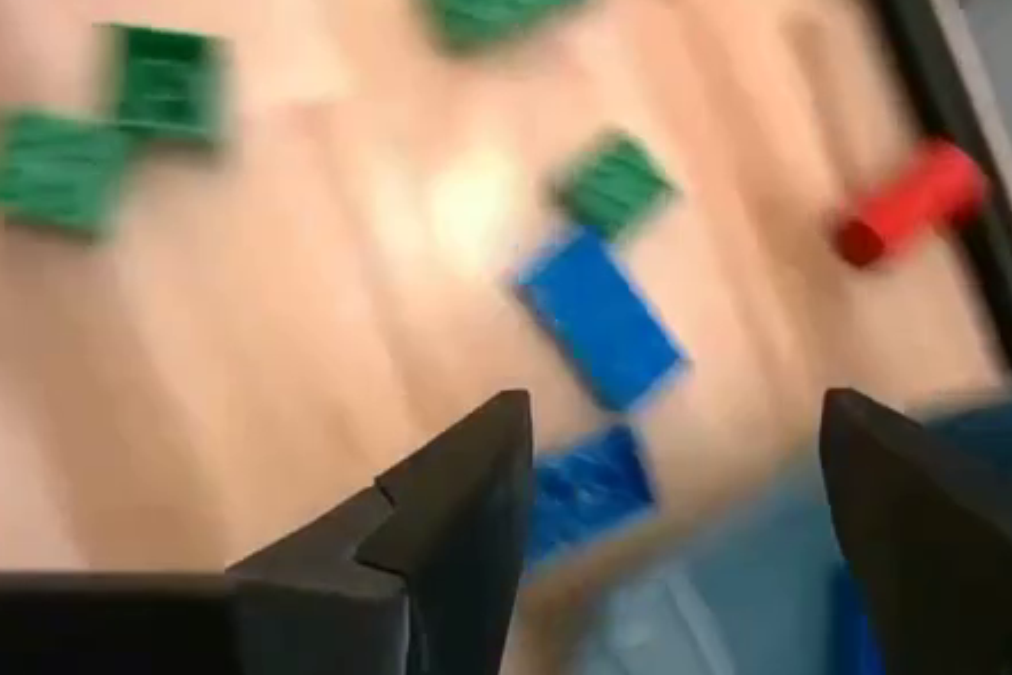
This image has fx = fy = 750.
Prompt: With the gripper at the image centre, which of its sides is less likely to bump the green block at (53, 175), right or left?
Response: right

Prompt: A scan reads the image's pixels row by row starting from the bottom. Which does it reach first, the green block at (53, 175) or the blue block at (595, 315)?
Response: the blue block

Prompt: From the camera's view, the blue block at (595, 315) is not on which side of the green block at (53, 175): left or right?
Response: left

